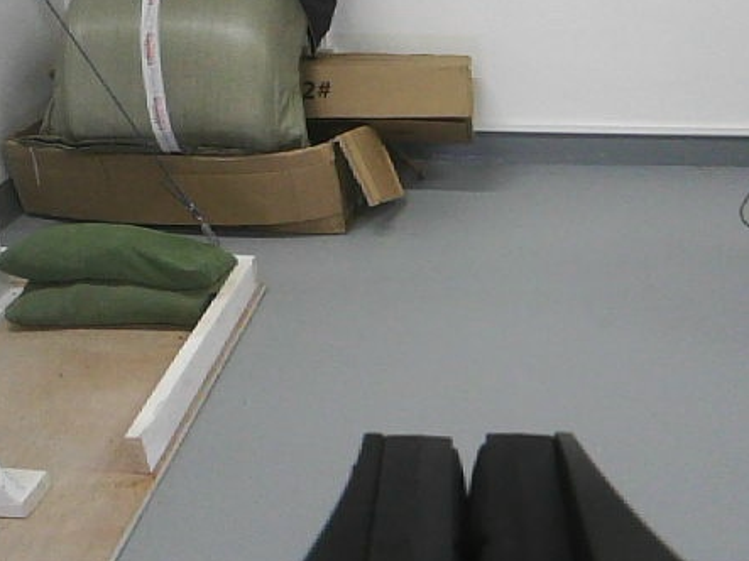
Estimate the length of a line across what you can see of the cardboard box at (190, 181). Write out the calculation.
Physical span: about 101.5 cm
Endpoints: (14, 183), (398, 179)
Span in the image = sqrt((398 - 14)^2 + (183 - 179)^2) = 384 px
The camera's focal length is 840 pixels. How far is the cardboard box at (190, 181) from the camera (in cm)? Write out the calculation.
Depth = focal length * physical span / span in the image = 840 * 101.5 / 384 = 222.0 cm
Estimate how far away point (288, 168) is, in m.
2.14
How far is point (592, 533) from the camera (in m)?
0.10
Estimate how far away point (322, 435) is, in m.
1.54
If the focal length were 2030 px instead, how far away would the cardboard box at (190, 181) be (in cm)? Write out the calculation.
Depth = focal length * physical span / span in the image = 2030 * 101.5 / 384 = 536.6 cm
